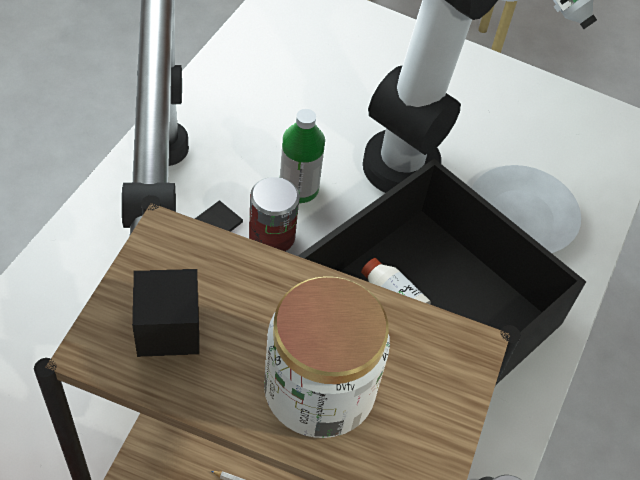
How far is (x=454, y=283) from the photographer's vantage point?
1.45m

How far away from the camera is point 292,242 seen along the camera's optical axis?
1457 mm

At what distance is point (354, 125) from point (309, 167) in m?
0.22

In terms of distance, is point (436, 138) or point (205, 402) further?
point (436, 138)

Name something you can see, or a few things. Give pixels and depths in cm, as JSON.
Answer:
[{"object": "block", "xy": [166, 312], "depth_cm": 66.0}, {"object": "jar", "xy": [325, 356], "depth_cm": 59.4}]

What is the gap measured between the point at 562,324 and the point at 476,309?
0.441 ft

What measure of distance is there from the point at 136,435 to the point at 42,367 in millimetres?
293

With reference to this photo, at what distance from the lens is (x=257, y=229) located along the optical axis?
1.41 meters

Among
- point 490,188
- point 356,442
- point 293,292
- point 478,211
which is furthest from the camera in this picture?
point 490,188

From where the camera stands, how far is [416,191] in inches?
57.27

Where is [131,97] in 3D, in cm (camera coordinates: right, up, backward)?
(-53.5, 40.5, -262.9)

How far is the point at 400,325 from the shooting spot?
0.72 m

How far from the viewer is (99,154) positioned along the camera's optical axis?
249.7 centimetres

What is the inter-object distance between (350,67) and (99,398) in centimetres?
78.1

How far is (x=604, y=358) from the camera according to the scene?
2254mm

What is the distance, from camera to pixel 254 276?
2.428 feet

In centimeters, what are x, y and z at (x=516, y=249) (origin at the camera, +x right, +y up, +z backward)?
(29.6, -1.4, -139.5)

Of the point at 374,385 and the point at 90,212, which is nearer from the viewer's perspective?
the point at 374,385
